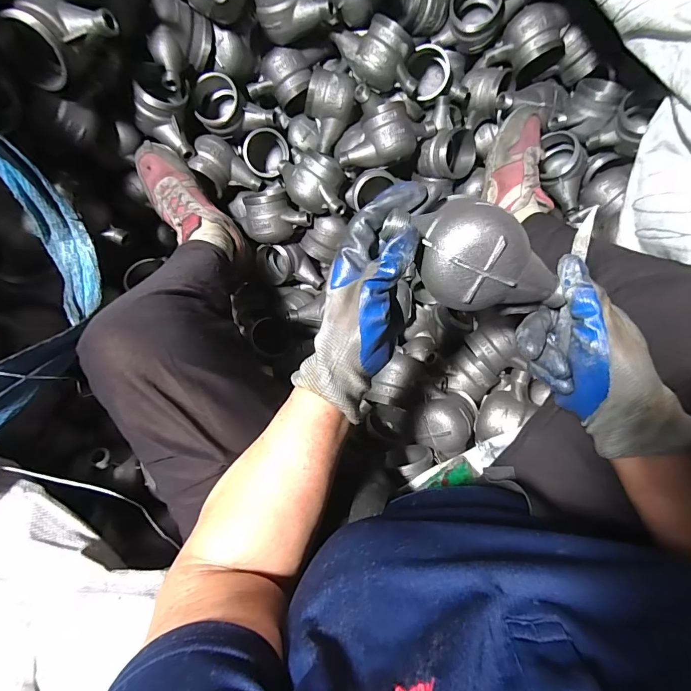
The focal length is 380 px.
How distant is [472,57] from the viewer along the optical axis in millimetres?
668

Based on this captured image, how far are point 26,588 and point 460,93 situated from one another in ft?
2.841

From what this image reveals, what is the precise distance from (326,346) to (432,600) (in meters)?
0.167

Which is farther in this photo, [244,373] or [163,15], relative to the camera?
[163,15]

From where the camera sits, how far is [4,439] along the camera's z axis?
0.446 metres

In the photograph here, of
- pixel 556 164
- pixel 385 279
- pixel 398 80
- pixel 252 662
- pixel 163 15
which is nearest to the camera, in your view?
pixel 252 662

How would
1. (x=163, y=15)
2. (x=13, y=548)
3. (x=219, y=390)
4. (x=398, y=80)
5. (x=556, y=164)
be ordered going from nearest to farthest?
1. (x=219, y=390)
2. (x=13, y=548)
3. (x=163, y=15)
4. (x=398, y=80)
5. (x=556, y=164)

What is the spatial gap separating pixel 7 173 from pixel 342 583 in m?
0.486

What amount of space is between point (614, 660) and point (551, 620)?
0.024m

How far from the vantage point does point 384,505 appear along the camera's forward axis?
353 millimetres

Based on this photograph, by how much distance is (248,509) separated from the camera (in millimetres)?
282

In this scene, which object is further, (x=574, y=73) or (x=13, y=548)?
(x=574, y=73)

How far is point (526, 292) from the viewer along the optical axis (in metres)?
0.296

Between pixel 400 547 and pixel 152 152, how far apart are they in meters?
0.620

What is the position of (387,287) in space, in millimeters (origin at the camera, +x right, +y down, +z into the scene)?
(30, -42, 276)

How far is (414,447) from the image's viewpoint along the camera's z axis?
0.561 m

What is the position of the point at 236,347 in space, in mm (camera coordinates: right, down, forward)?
(-98, 2, 339)

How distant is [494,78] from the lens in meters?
0.642

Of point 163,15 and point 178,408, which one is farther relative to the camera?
point 163,15

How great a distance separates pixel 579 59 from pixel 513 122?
18.8 centimetres

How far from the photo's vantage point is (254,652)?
0.193 meters

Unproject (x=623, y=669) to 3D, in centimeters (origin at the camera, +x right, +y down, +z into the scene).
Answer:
(10.9, 12.7, 15.5)

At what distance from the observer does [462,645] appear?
0.157 meters
